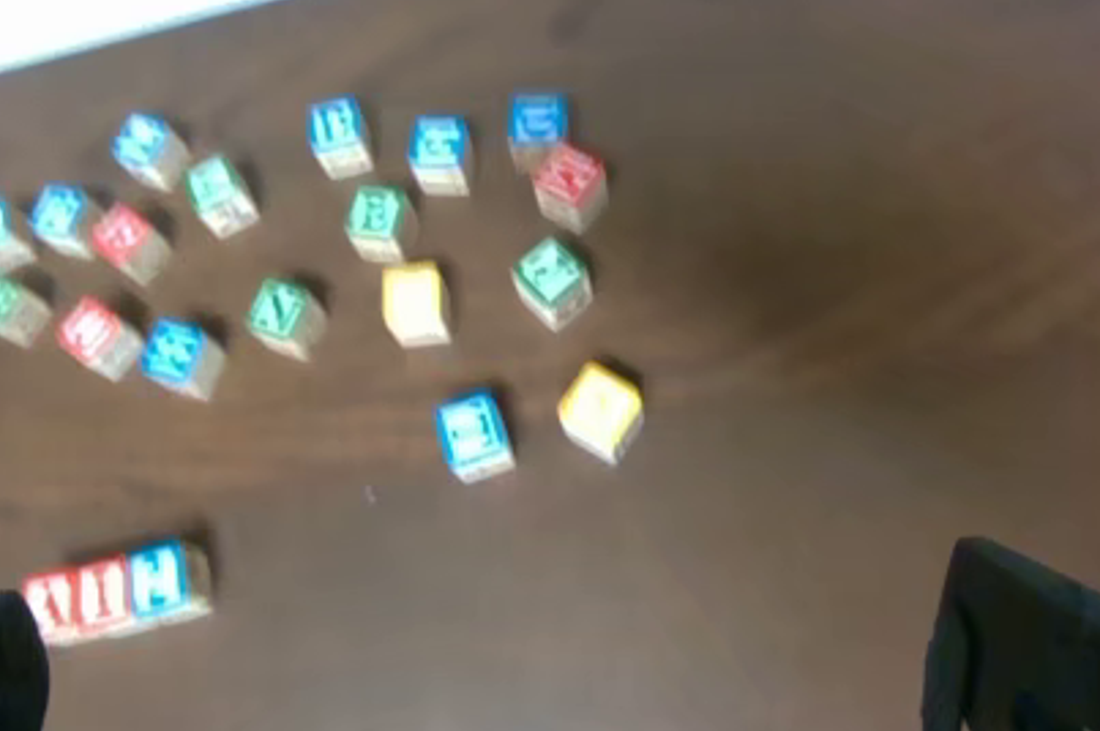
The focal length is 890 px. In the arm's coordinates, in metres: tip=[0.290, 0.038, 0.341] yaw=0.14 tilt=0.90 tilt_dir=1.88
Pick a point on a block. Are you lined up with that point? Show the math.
Block: pixel (473, 429)
Spot straight below the gripper: (617, 727)
Gap right in the picture ~ -0.061 m
Gap up in the picture ~ 0.134 m
Picture right, in the arm's axes = (cos(yaw), sin(yaw)) = (cos(0.14), sin(0.14)) = (0.990, 0.140)
Picture up, in the arm's axes = (-sin(yaw), cos(yaw)) = (-0.140, 0.990)
Move = gap right * picture right + gap up * picture up = -0.061 * (0.990, 0.140) + 0.134 * (-0.140, 0.990) = (-0.079, 0.124) m
New position = tip + move = (0.290, 0.038) + (-0.079, 0.124) = (0.211, 0.162) m
Distance to move = sqrt((-0.079)**2 + 0.124**2) = 0.147 m
Lined up (within 0.02 m)? 0.147 >= 0.02, so no
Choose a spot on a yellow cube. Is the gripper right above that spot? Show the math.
Yellow cube: pixel (418, 323)
Spot straight below the gripper: (617, 727)
Gap right in the picture ~ -0.091 m
Gap up in the picture ~ 0.196 m
Picture right, in the arm's axes = (cos(yaw), sin(yaw)) = (cos(0.14), sin(0.14)) = (0.990, 0.140)
Picture up, in the arm's axes = (-sin(yaw), cos(yaw)) = (-0.140, 0.990)
Move = gap right * picture right + gap up * picture up = -0.091 * (0.990, 0.140) + 0.196 * (-0.140, 0.990) = (-0.118, 0.181) m
New position = tip + move = (0.290, 0.038) + (-0.118, 0.181) = (0.172, 0.219) m
Distance to move = sqrt((-0.118)**2 + 0.181**2) = 0.216 m
Lined up (within 0.02 m)? 0.216 >= 0.02, so no
